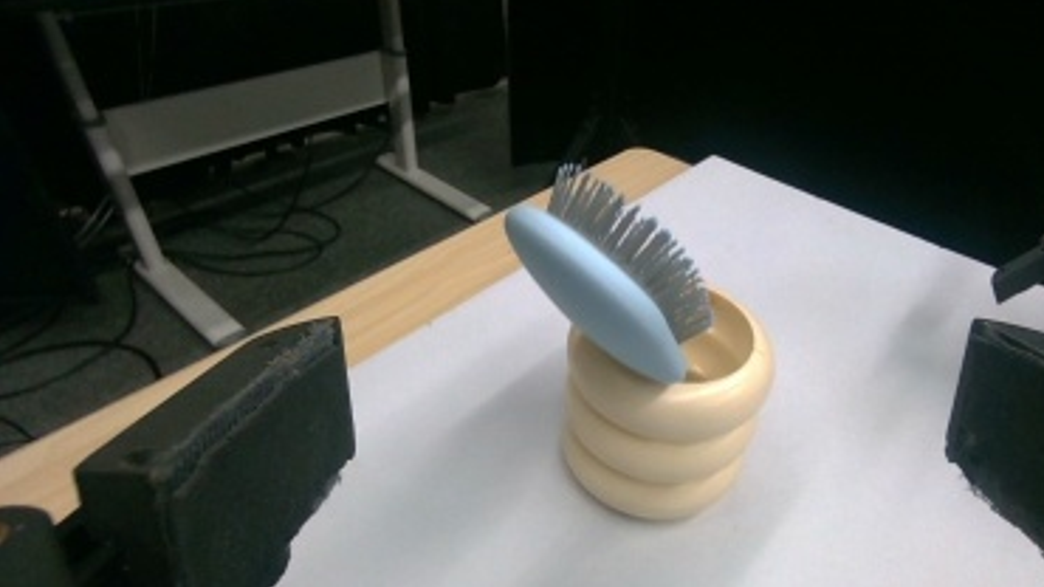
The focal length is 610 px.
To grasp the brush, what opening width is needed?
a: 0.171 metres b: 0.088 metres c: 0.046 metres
c

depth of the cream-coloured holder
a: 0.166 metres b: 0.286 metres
b

